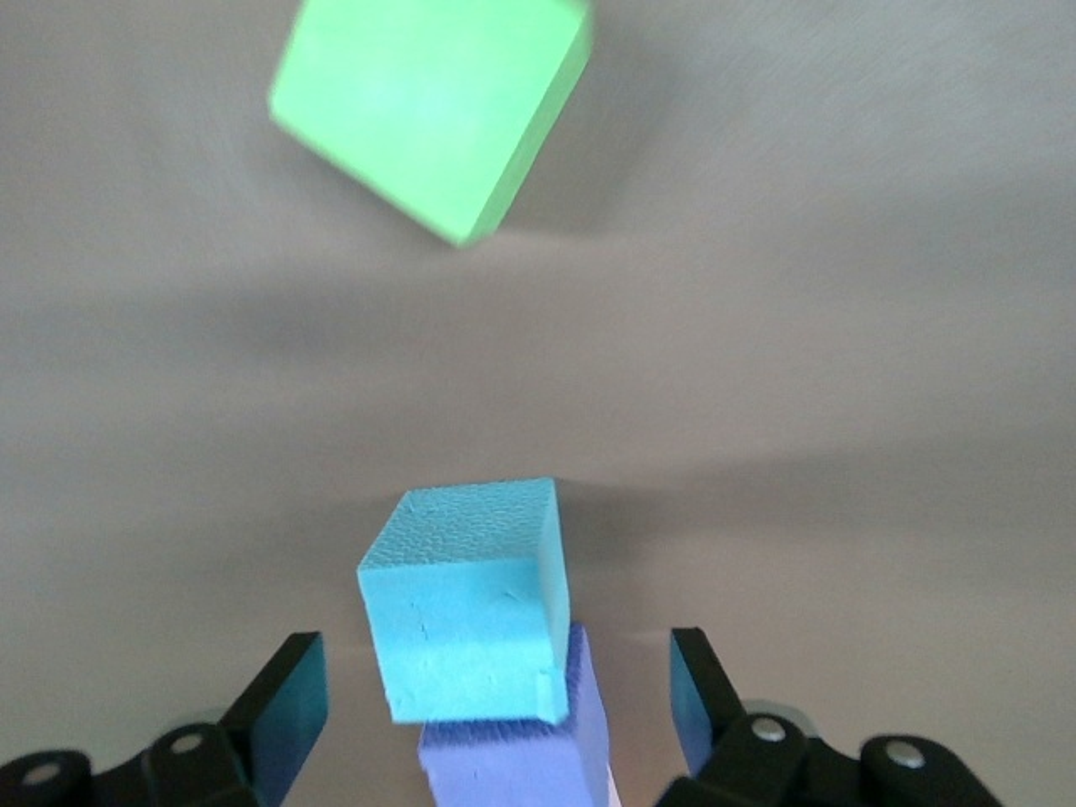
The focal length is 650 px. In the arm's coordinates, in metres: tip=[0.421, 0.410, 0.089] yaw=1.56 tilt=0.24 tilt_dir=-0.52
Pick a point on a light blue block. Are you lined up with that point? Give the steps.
Light blue block: at (466, 621)
Spot straight below the gripper: (519, 562)
Offset right in the image ≈ -0.017 m
Offset up in the image ≈ -0.020 m
Image right, in the arm's axes = (cos(yaw), sin(yaw)) = (cos(1.56), sin(1.56)) = (0.011, 1.000)
Image up, in the arm's axes = (-sin(yaw), cos(yaw)) = (-1.000, 0.011)
Move = offset right · image right + offset up · image up = -0.017 · (0.011, 1.000) + (-0.020) · (-1.000, 0.011) = (0.020, -0.017) m
Goal = tip + move = (0.421, 0.410) + (0.020, -0.017) = (0.441, 0.393) m
Length of the move = √(0.020² + (-0.017)²) = 0.026 m
Lined up (within 0.02 m)? 0.026 ≥ 0.02, so no
